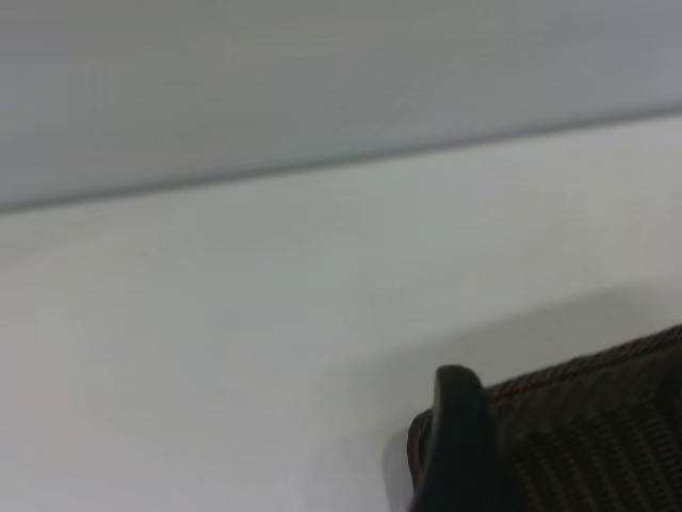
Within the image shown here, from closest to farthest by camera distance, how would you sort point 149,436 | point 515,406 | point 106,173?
point 515,406 < point 149,436 < point 106,173

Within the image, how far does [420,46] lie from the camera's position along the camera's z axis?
569 mm

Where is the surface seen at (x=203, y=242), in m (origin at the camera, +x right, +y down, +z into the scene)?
(-0.143, -0.021, 0.645)

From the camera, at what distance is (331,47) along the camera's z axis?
1.797 feet

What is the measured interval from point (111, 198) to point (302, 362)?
0.862 feet

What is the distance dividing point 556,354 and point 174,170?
41.0 centimetres

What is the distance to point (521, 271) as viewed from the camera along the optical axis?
2.110 feet

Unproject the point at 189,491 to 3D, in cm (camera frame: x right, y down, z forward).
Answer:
(-12.9, 18.5, 53.6)

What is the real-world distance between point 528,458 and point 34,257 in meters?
0.486

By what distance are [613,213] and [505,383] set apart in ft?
0.952

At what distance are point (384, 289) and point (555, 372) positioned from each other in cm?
19.6

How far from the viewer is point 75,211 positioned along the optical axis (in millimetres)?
658

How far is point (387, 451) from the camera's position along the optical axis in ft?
1.827

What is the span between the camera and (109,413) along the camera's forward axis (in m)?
0.562

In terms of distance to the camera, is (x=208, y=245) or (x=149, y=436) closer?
(x=149, y=436)

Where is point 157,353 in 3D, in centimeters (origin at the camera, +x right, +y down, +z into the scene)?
(-17.2, 8.1, 58.9)

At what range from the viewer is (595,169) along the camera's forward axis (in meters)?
0.704

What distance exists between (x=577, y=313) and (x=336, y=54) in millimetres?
327

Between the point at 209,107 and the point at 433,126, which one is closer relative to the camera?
the point at 209,107

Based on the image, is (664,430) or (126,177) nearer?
(664,430)

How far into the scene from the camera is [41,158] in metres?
0.596

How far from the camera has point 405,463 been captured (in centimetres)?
55.3

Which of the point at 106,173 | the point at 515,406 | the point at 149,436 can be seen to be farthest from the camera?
the point at 106,173
